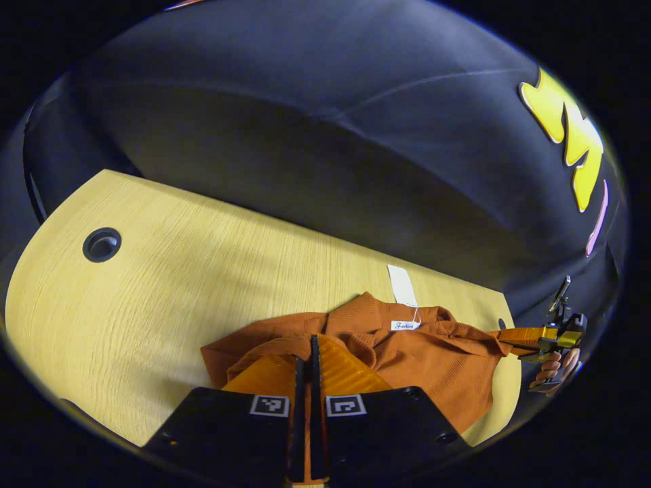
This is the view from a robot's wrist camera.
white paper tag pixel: 401,284
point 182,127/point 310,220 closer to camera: Point 182,127
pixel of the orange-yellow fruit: Orange-yellow fruit not found
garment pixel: 423,359
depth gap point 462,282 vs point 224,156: 8 inches
